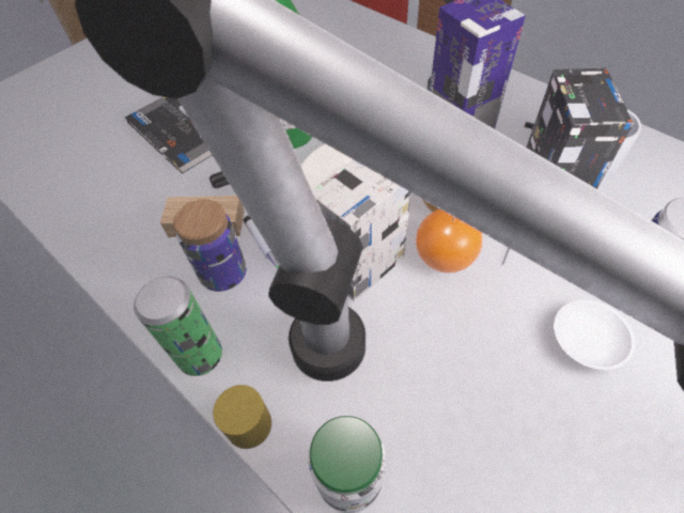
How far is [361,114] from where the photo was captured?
24.0cm

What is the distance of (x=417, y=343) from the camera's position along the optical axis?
1.850 feet

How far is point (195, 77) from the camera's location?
24.5cm

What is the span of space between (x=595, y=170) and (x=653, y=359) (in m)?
0.225

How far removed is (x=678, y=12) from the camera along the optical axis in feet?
7.470

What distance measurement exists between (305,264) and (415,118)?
0.177 m

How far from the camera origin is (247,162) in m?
0.307

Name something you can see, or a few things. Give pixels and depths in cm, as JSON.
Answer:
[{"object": "box", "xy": [475, 56], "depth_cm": 57.8}, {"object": "bowl", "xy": [594, 335], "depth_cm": 55.6}, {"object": "marker", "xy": [260, 241], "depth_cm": 64.2}, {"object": "jar", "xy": [347, 463], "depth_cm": 39.8}]

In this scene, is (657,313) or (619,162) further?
(619,162)

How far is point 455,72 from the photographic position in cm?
62.2

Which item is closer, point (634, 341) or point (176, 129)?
point (634, 341)

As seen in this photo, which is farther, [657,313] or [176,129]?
[176,129]

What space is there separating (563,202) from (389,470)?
0.346 m

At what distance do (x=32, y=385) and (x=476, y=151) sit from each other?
150.5 cm

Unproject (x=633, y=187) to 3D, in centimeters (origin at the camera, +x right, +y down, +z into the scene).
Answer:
(40.9, -9.7, 68.5)

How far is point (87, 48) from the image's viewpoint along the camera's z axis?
94.8cm

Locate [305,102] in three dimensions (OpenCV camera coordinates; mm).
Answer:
(-18, -77, 242)

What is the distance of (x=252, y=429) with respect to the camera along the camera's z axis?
1.525ft
